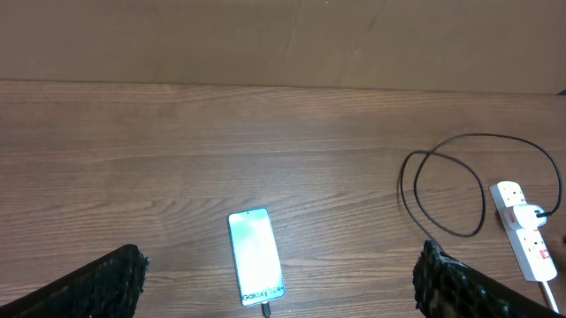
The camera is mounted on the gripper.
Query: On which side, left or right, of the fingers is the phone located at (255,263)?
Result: Left
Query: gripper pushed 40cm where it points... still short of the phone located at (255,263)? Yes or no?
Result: No
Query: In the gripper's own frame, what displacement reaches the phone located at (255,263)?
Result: 5.1cm to the left, then 31.4cm down, then 30.1cm forward
